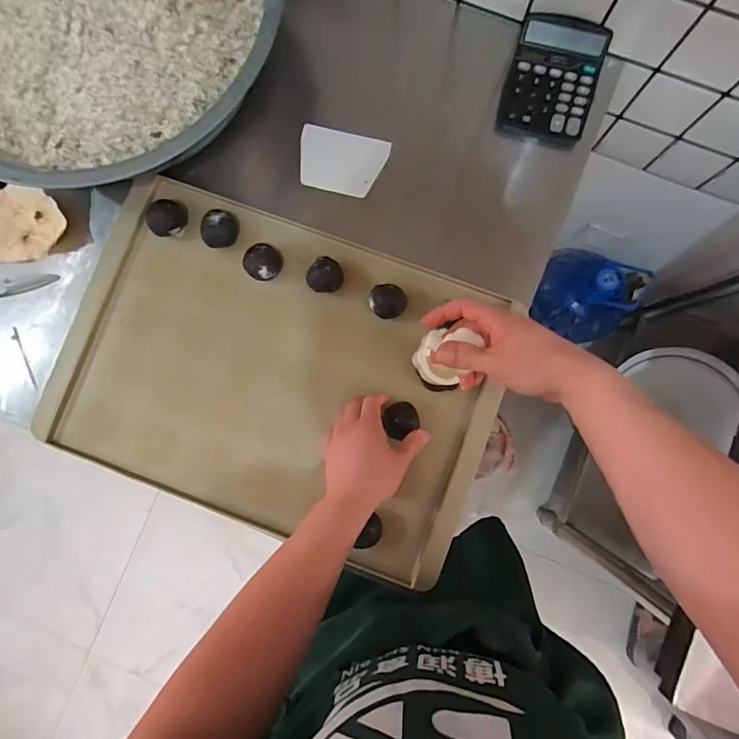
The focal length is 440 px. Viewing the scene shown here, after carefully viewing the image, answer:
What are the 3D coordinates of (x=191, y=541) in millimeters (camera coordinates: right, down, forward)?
(-549, 530, 1362)

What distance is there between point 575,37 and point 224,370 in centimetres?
63.9

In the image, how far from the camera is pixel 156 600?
1393 millimetres

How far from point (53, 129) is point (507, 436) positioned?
1.070 metres

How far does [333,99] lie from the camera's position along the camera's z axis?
0.739 m

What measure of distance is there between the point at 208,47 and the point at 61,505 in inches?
52.06

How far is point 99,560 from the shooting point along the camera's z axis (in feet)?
4.442

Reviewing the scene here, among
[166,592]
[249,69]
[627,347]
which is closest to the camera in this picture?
[249,69]

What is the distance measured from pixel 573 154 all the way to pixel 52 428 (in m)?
0.796

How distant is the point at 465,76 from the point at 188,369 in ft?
1.998

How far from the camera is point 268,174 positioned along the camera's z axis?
27.74 inches

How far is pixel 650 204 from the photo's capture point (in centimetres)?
92.2

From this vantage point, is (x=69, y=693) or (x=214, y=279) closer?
(x=214, y=279)

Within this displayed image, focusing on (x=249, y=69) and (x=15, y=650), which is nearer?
(x=249, y=69)

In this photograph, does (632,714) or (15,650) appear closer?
(632,714)

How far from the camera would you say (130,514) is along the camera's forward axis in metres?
1.323

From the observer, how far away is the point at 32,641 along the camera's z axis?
4.628 feet

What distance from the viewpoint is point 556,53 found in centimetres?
59.2

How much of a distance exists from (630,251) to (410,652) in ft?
3.386

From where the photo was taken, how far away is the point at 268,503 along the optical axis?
0.587 meters

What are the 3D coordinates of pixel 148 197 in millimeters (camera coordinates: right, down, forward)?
(-298, -232, 596)

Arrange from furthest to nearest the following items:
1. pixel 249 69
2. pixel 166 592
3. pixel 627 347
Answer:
pixel 166 592
pixel 627 347
pixel 249 69

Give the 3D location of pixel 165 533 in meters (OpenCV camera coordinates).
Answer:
(-0.624, 0.501, 1.352)
